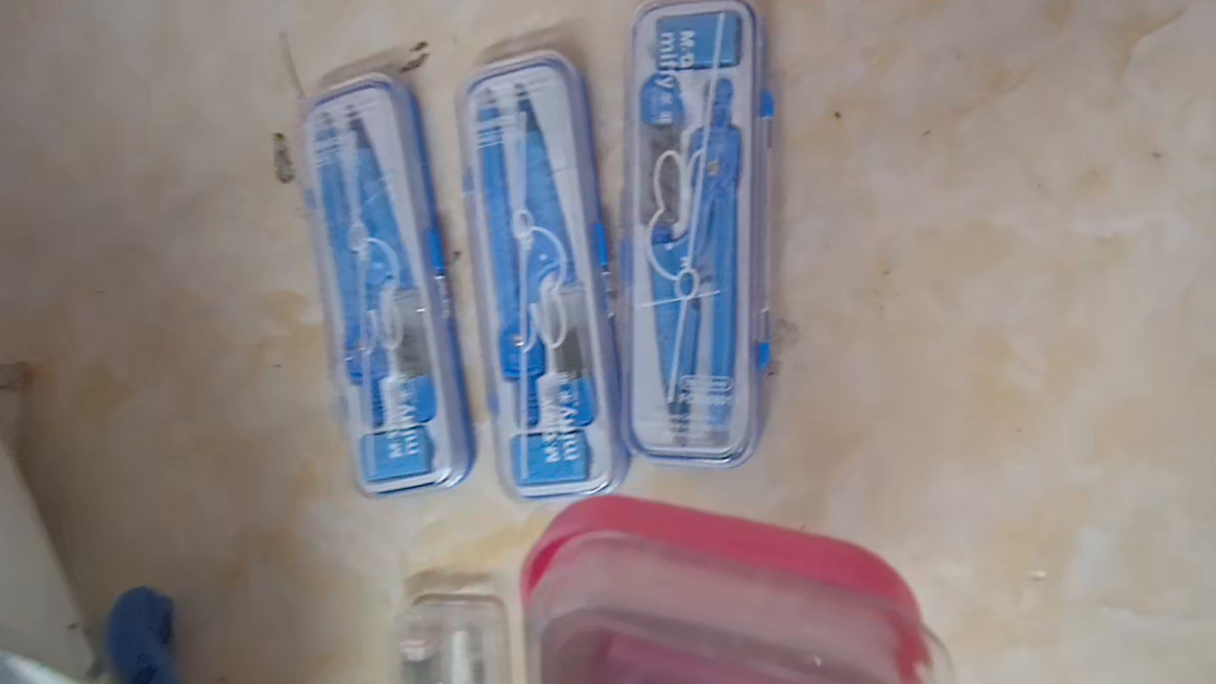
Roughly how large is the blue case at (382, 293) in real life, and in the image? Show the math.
Physical size ≈ 16.3 cm
Opposite edges: (347, 74), (415, 490)
Size in the image = √((415 - 347)² + (490 - 74)²) = 422 px
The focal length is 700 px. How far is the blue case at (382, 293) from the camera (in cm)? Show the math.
Depth = focal length × physical size / size in the image = 700 × 16.3 / 422 = 27.0 cm
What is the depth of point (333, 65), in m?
0.309
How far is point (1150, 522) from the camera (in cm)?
23.2
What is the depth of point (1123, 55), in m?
0.235
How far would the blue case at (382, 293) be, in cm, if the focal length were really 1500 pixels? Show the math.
Depth = focal length × physical size / size in the image = 1500 × 16.3 / 422 = 57.9 cm
